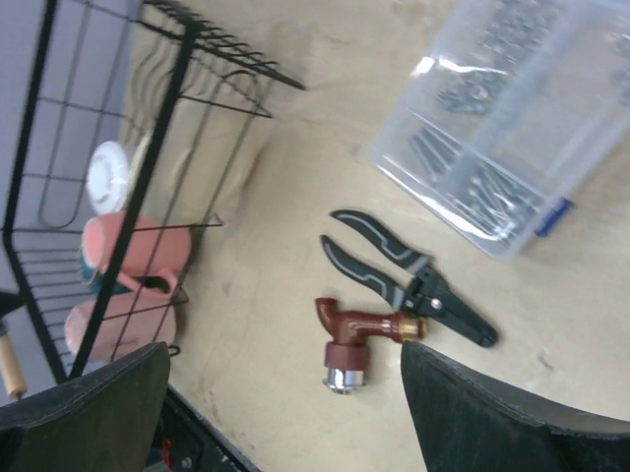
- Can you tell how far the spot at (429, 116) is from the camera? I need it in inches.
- I'd say 13 inches.
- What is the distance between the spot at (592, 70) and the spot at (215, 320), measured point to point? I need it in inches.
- Approximately 18 inches.
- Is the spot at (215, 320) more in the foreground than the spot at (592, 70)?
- no
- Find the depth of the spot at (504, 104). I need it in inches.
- The depth is 12 inches.
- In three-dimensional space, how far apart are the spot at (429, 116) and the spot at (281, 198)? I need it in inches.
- approx 7 inches
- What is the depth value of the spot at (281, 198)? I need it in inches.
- It's about 18 inches away.
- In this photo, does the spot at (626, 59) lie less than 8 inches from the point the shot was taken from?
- no
